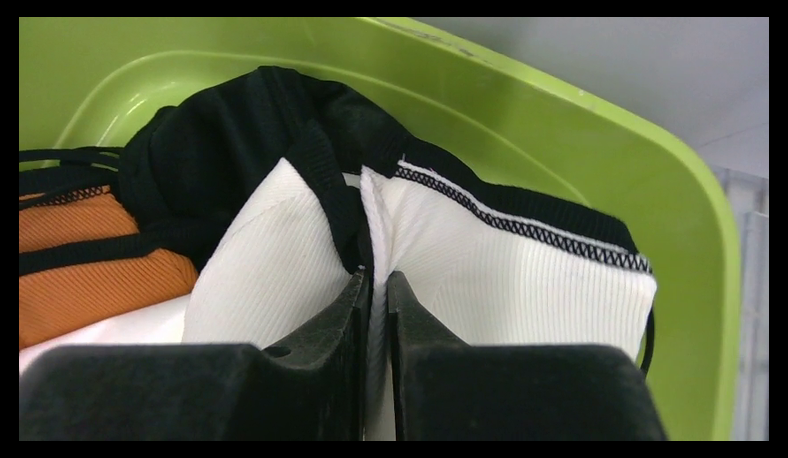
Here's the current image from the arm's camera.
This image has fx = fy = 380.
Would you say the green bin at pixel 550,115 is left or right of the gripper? Right
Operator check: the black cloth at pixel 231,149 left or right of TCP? Left
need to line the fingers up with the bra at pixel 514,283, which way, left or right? Right
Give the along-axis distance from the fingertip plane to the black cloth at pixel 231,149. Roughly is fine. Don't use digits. Fifty-four millimetres
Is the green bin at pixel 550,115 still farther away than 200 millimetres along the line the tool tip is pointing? No
